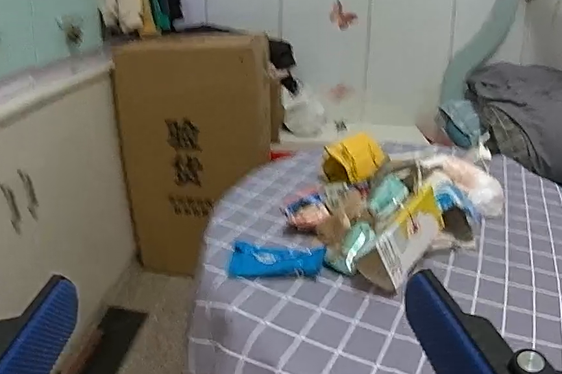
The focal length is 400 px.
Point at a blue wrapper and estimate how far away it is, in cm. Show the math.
Pixel: (272, 260)
Opposite edges: (228, 259), (326, 265)
Apparent size = √((326 − 228)² + (265 − 259)²) = 98 px
Actual size ≈ 9.8 cm
Distance from the camera = focal length × actual size ÷ apparent size = 400 × 9.8 ÷ 98 = 40.0 cm
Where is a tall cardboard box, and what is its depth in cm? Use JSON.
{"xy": [191, 146], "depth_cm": 122.8}
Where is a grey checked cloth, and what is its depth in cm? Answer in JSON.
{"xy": [366, 347], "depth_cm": 28.7}
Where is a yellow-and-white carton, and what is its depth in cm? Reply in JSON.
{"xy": [409, 244], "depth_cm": 34.0}
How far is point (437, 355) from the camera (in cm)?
8.6
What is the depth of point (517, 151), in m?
1.09
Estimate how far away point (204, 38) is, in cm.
122.6
